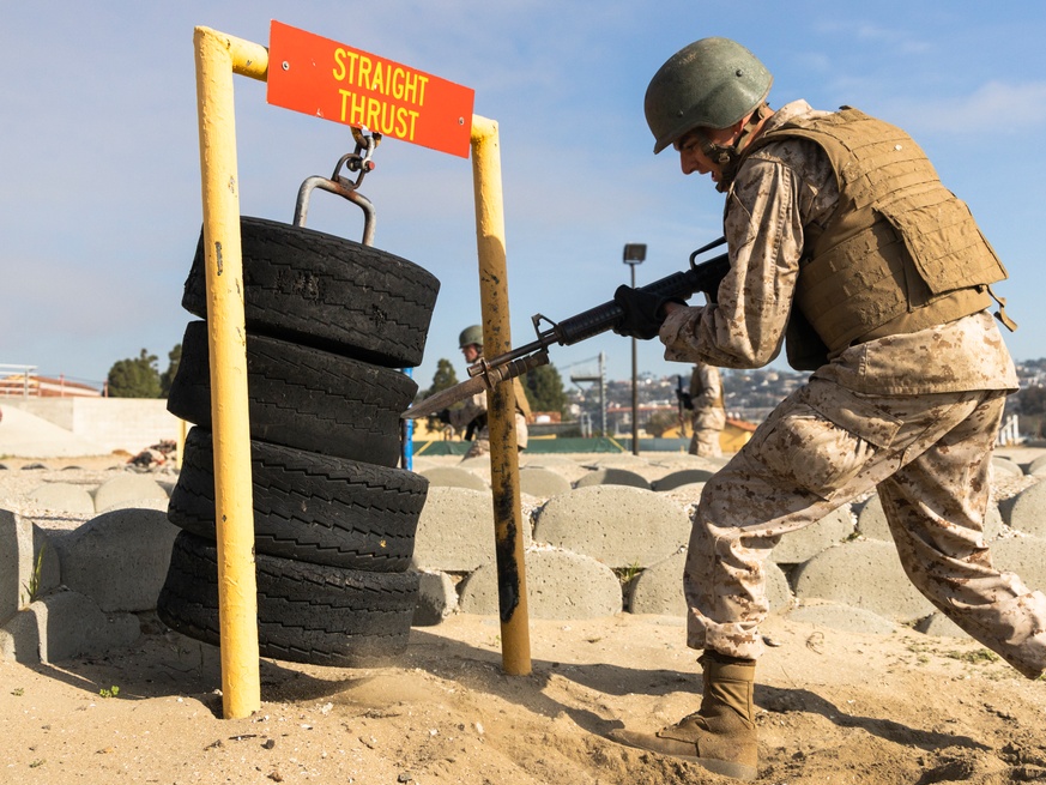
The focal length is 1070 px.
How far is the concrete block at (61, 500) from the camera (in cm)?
594.1
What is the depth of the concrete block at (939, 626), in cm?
467.2
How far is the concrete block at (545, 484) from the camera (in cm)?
789.1
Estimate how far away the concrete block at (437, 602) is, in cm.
442.2
